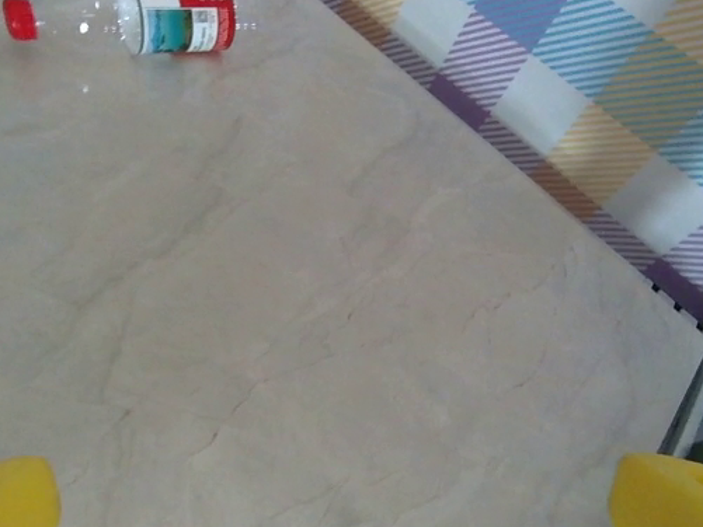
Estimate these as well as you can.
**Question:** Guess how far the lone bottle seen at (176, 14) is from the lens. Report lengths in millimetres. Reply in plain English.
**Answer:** From where the picture was taken, the lone bottle seen at (176, 14) is about 488mm away.

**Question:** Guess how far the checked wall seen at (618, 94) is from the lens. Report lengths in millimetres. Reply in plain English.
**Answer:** From where the picture was taken, the checked wall seen at (618, 94) is about 599mm away.

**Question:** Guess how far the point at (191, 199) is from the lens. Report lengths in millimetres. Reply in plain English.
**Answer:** From where the picture was taken, the point at (191, 199) is about 436mm away.

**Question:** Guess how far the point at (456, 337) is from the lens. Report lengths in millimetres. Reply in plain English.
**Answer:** From where the picture was taken, the point at (456, 337) is about 449mm away.

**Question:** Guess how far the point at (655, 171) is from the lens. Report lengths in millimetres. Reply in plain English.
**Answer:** From where the picture was taken, the point at (655, 171) is about 609mm away.

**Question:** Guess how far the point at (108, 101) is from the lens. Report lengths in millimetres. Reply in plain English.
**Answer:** From where the picture was taken, the point at (108, 101) is about 467mm away.

